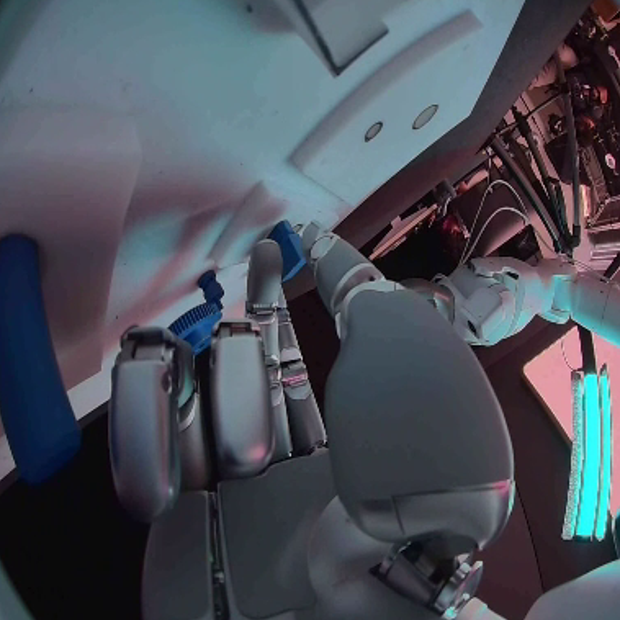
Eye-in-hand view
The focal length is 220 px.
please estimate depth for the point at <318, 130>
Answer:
I'd say 9.4 centimetres.
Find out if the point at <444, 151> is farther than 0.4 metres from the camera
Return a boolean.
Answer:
False
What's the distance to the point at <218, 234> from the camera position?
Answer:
Roughly 11.6 centimetres.
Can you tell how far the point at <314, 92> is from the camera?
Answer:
7.4 centimetres, roughly.
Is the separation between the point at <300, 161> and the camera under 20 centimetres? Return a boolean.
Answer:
True
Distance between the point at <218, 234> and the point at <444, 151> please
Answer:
That's roughly 32.6 centimetres.
